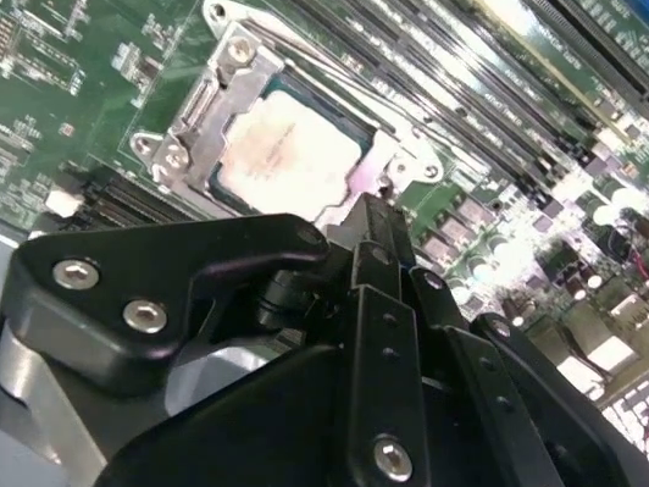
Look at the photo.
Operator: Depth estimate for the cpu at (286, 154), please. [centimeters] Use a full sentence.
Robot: From where the picture was taken, the cpu at (286, 154) is about 17.8 cm away.
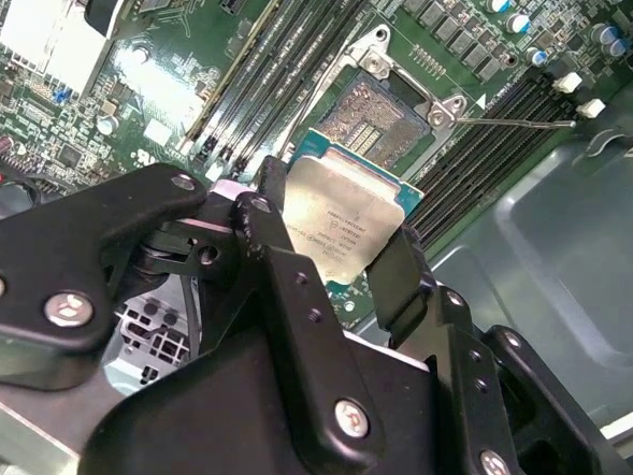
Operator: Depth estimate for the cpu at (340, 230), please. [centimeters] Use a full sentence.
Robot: From where the picture was taken, the cpu at (340, 230) is about 14.8 cm away.
